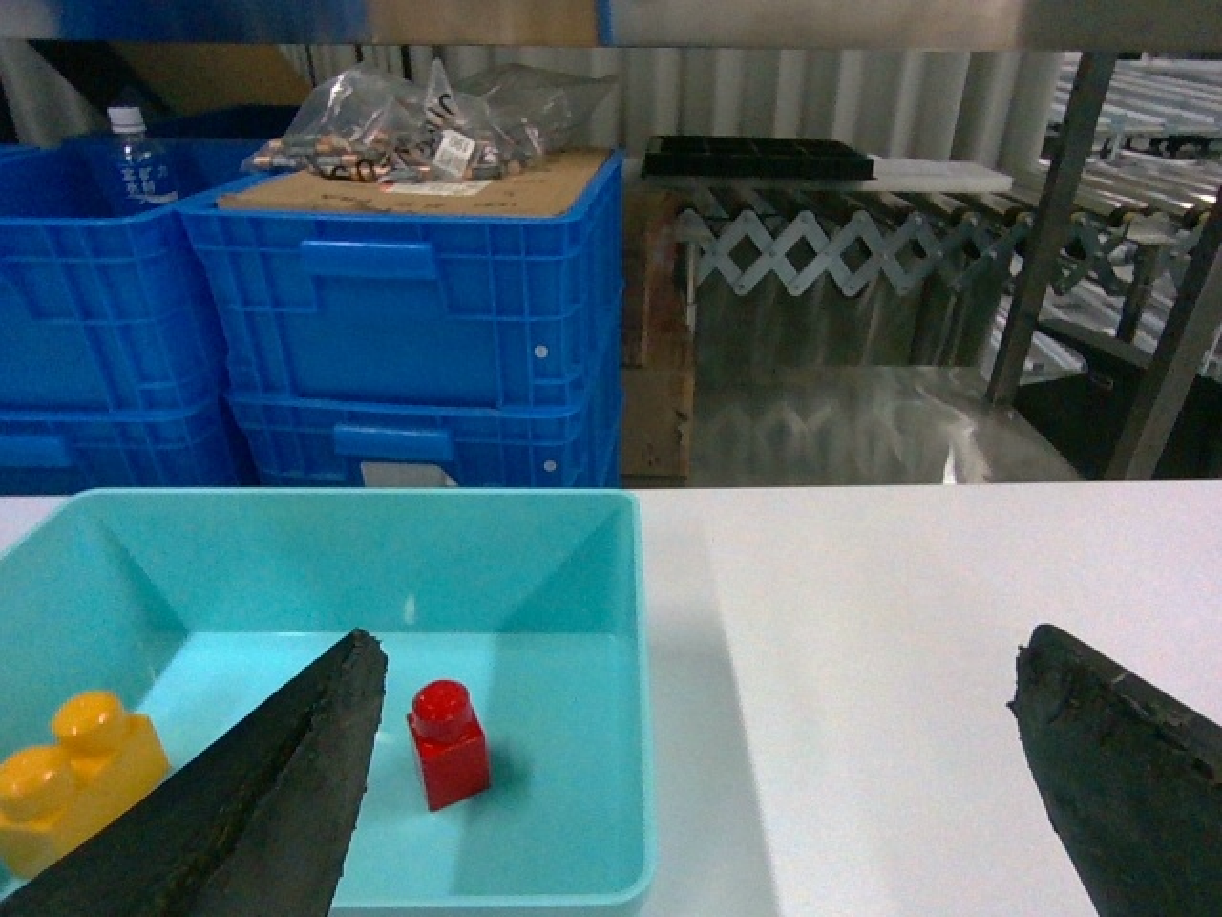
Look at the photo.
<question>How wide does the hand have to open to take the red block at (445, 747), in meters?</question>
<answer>0.031 meters</answer>
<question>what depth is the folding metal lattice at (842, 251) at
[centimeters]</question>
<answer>151.6 centimeters</answer>
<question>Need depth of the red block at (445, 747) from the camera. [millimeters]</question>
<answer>354 millimeters</answer>
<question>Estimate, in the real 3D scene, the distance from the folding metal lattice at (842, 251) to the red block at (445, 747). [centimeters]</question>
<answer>139.6 centimeters</answer>
